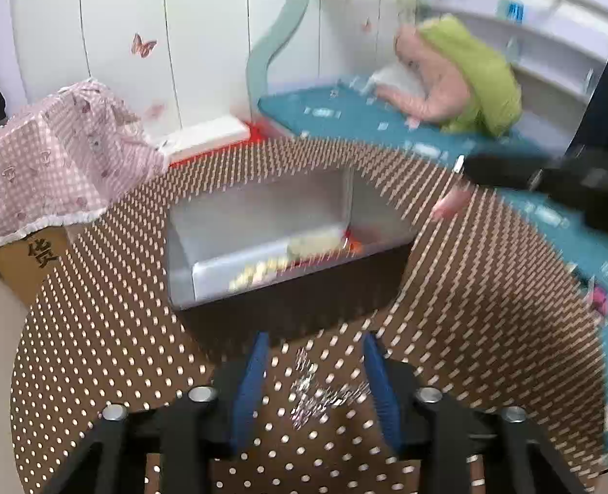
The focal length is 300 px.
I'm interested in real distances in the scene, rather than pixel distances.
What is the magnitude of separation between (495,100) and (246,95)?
1.216 metres

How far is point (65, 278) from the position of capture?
23.7cm

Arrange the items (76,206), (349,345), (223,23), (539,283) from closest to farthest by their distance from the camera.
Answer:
1. (349,345)
2. (539,283)
3. (76,206)
4. (223,23)

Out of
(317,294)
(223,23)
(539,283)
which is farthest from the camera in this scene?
(223,23)

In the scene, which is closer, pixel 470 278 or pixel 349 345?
pixel 349 345

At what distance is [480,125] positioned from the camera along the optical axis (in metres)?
1.109

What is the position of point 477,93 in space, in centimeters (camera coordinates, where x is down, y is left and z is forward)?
(-66.4, -72.4, 98.5)

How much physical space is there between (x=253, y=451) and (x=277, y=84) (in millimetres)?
1633

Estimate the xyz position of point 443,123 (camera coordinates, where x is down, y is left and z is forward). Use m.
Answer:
(-0.557, -0.609, 1.131)

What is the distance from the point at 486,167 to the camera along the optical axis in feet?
0.378

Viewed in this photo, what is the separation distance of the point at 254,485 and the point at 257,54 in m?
1.603

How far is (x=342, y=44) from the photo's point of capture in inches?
55.71

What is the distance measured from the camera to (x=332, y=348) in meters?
0.186

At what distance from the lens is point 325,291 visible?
16.4 cm

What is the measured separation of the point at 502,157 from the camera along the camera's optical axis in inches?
4.21

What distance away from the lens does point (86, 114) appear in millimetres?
766

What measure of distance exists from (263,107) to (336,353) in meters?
1.425

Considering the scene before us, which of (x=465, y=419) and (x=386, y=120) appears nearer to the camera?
(x=465, y=419)

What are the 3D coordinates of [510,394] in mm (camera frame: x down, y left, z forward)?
(98, -140, 147)

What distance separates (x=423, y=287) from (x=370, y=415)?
0.110 metres

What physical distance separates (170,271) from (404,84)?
1.437m

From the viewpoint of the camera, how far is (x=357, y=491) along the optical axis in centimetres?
11.9

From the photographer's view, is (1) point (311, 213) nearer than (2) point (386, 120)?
Yes
